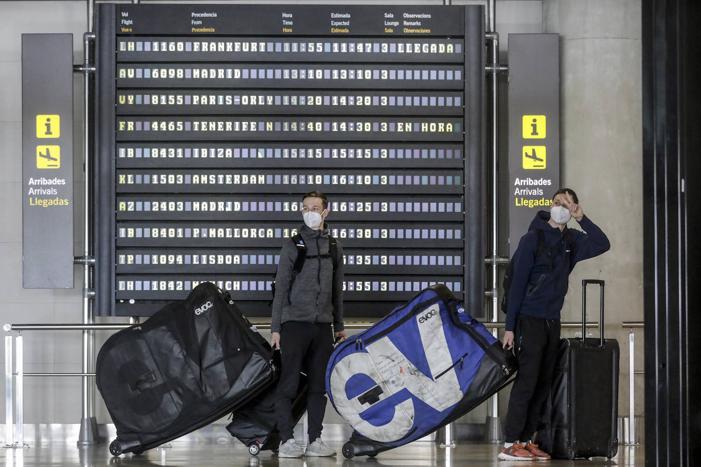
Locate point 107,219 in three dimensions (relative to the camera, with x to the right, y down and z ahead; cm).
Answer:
(-199, -11, 1261)

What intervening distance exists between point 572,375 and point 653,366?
4.28 meters

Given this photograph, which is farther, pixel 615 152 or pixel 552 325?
pixel 615 152

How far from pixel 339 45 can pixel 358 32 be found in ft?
0.63

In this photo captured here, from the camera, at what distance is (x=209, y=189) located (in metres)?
12.7

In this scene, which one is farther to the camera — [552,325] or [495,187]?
[495,187]

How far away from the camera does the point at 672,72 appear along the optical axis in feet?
21.3

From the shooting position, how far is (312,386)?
11.2m

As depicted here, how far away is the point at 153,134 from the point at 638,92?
13.6ft

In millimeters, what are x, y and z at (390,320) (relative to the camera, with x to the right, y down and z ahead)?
(286, 624, 11000)

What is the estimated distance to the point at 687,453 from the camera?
20.9ft

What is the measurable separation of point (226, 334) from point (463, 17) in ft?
11.7

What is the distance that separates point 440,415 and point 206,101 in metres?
3.56

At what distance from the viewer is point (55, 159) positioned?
12797 millimetres

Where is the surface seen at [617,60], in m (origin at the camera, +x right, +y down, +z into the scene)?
(2.27, -1.47, 13.12)

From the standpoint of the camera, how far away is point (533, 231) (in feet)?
36.2

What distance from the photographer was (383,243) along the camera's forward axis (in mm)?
12719

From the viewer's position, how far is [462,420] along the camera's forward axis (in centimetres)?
1335

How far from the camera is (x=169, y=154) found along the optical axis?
41.6 feet

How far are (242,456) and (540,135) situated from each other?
370cm
